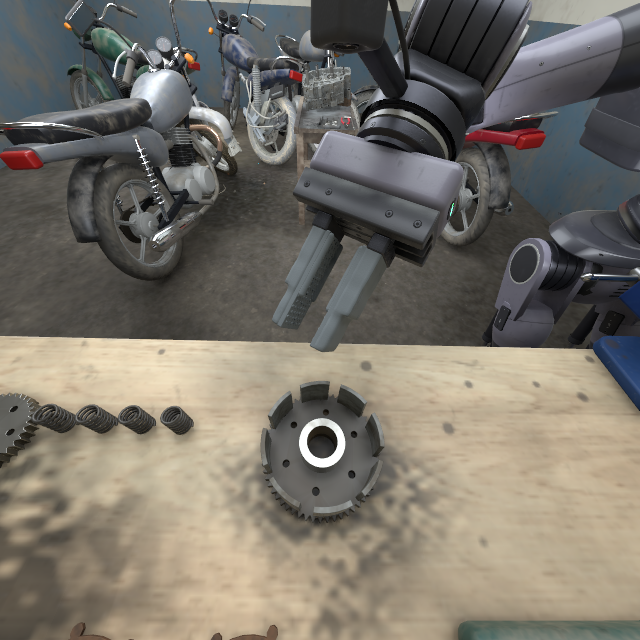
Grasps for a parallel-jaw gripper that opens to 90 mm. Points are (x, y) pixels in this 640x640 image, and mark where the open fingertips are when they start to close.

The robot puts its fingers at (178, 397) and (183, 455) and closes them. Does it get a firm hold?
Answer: Yes

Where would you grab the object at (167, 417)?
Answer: [[162, 443], [198, 406]]

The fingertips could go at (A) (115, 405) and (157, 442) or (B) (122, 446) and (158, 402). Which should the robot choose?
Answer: B

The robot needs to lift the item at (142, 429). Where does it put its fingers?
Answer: [[123, 443], [160, 404]]

